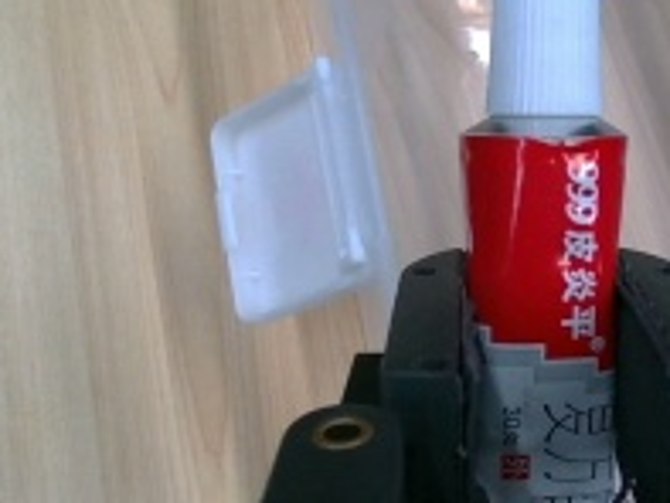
How far away does the spot at (5, 321) sit from the point where this was shot in centimeters? Leave out the unit.
Answer: 28.8
Along the viewing direction, how far away is the spot at (100, 198) in centimeters? Leave out the unit.
Answer: 30.2
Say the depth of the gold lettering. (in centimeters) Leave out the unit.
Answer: Not in view.
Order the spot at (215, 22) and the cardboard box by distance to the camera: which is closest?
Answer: No cardboard box in this image.
